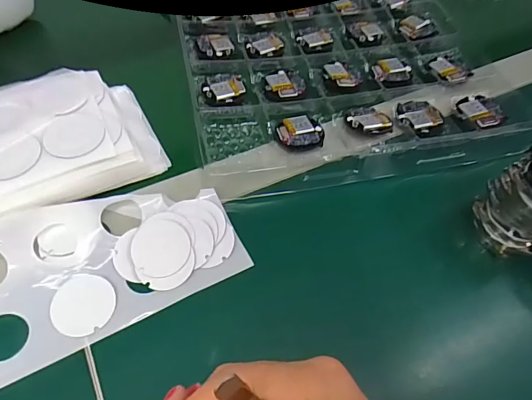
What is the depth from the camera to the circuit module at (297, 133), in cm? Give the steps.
Edges: (275, 131), (324, 131)
Actual size across the line of sight ≈ 4.3 cm
Size in the image = 324 − 275 = 49 px
Focal length ≈ 410 px
Depth = focal length × actual size / size in the image = 410 × 4.3 / 49 = 36.0 cm
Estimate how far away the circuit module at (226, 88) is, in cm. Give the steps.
Edges: (201, 91), (246, 87)
Actual size across the line of sight ≈ 4.2 cm
Size in the image = √((246 − 201)² + (91 − 87)²) = 45 px
Depth = focal length × actual size / size in the image = 410 × 4.2 / 45 = 38.3 cm
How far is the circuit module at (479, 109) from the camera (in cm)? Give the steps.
Edges: (458, 100), (502, 122)
Actual size across the line of sight ≈ 4.6 cm
Size in the image = √((502 − 458)² + (122 − 100)²) = 49 px
Depth = focal length × actual size / size in the image = 410 × 4.6 / 49 = 38.5 cm
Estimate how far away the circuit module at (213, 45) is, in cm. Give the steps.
Edges: (196, 45), (234, 46)
Actual size across the line of sight ≈ 3.9 cm
Size in the image = √((234 − 196)² + (46 − 45)²) = 38 px
Depth = focal length × actual size / size in the image = 410 × 3.9 / 38 = 42.1 cm
